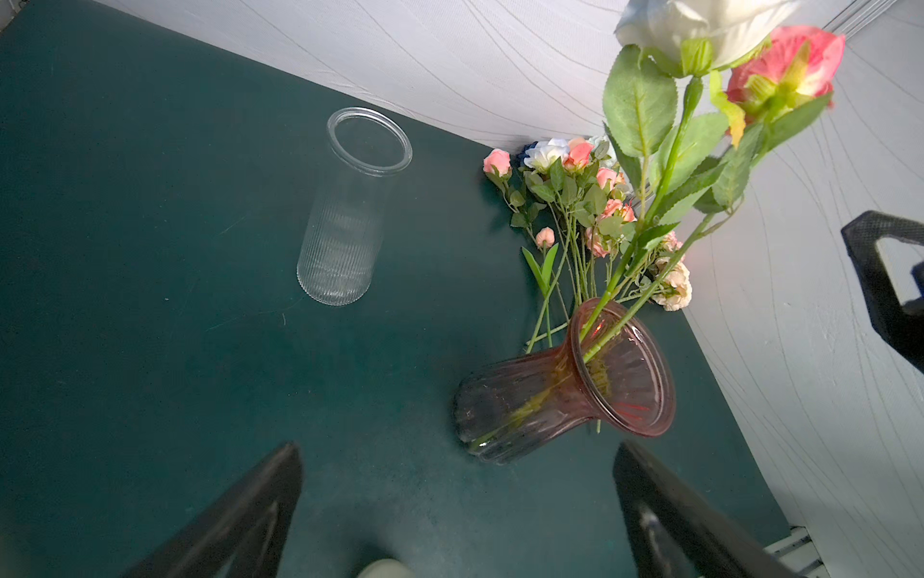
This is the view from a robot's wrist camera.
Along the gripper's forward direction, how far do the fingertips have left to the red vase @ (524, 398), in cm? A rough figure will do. Approximately 15 cm.
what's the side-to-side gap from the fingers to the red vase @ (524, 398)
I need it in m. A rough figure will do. Right 0.06 m.
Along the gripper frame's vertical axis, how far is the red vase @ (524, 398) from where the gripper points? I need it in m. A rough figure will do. Down 0.13 m.
